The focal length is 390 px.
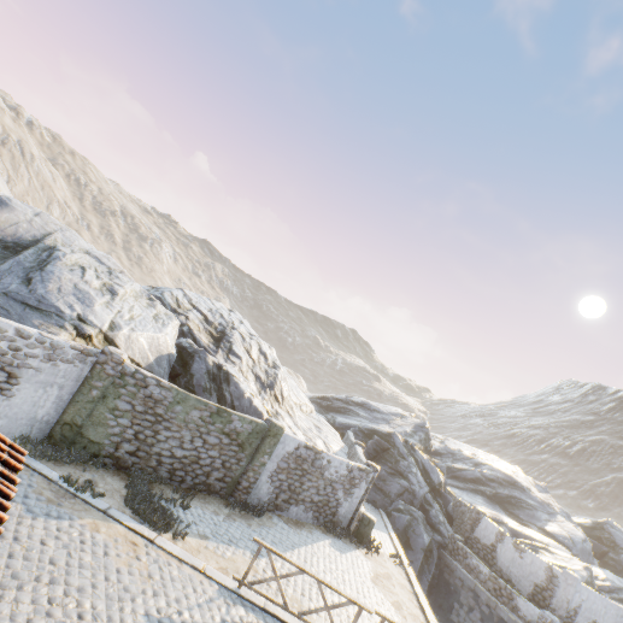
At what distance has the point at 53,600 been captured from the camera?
268 inches

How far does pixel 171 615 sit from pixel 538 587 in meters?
20.0

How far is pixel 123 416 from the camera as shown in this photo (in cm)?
1216

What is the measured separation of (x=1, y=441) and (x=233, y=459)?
10.4m

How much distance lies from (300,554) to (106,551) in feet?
22.4

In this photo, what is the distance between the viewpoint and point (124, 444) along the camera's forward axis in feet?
40.3

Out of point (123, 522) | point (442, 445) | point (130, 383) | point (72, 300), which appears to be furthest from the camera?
point (442, 445)

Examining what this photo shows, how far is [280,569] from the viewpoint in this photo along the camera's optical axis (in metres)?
11.5

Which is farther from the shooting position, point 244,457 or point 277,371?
point 277,371

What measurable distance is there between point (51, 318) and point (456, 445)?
127 ft

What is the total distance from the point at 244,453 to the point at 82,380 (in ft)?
19.7

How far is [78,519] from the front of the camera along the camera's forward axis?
9.13m

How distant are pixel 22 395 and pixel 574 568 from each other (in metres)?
29.6

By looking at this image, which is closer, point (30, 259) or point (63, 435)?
point (63, 435)

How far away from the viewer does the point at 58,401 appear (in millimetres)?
11308

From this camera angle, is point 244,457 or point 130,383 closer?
point 130,383

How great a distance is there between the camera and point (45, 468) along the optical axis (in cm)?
1029

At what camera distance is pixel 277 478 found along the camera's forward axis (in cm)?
1518

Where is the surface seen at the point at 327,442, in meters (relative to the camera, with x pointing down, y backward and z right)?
(8.08, -23.39, 1.03)

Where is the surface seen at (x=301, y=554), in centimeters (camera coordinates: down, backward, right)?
(838, -1314, -29)

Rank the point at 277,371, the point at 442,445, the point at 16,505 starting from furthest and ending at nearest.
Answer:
the point at 442,445, the point at 277,371, the point at 16,505

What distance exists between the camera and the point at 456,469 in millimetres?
33762

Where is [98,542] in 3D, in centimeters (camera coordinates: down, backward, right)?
(518, -873, -471)
